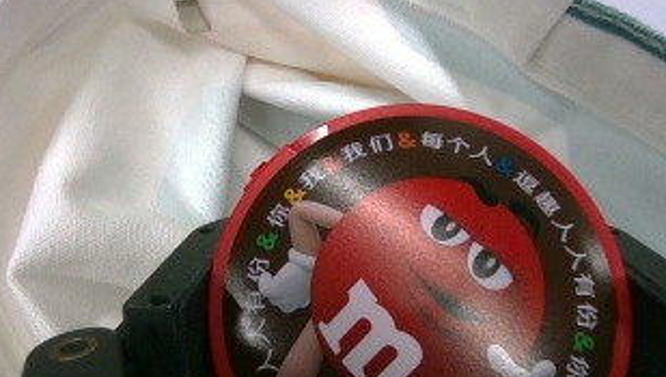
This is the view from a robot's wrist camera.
Which of the spot at (343, 179) or the spot at (550, 106) is the shorter distance from the camera?

The spot at (343, 179) is nearer.

For this image, is the camera closer to the spot at (475, 20) or not, when compared with the spot at (401, 367)?

No.

Quick one: depth of the spot at (352, 248)?

It's about 7.6cm away.

distance from camera to the spot at (593, 328)?

I'd say 6.9cm.

How far is the spot at (531, 171) from where the picture was taken?

About 7.6cm from the camera.

How far are the spot at (401, 367) and the spot at (343, 179) from each other?

About 3.2cm apart.

Between the spot at (531, 171) and the spot at (550, 106), what's the distance?

Estimated: 8.8cm.

